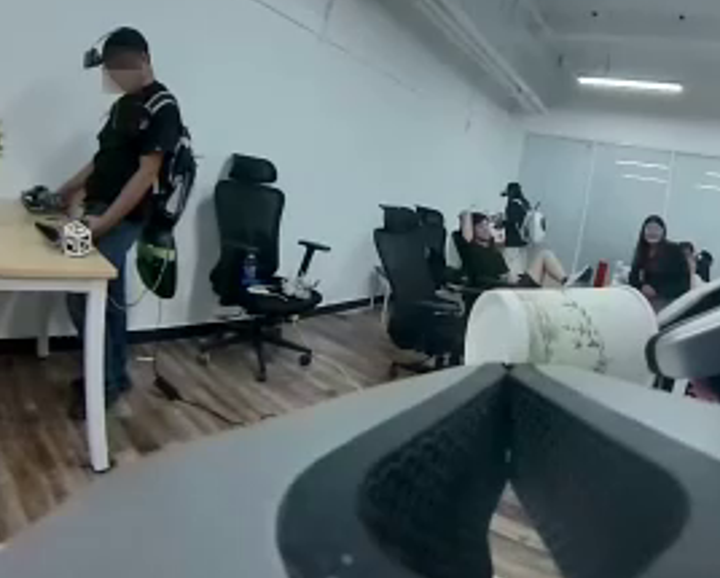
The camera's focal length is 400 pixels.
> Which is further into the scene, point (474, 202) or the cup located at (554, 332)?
The farther one is point (474, 202).
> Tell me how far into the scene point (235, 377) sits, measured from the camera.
Point (235, 377) sits about 238.3 centimetres away.
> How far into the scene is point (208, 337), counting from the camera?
Close to 278.8 centimetres.
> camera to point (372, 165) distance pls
I'd estimate 342.7 centimetres.
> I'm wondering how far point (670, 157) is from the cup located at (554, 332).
They're about 545.2 centimetres apart.
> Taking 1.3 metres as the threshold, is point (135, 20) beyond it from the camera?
yes
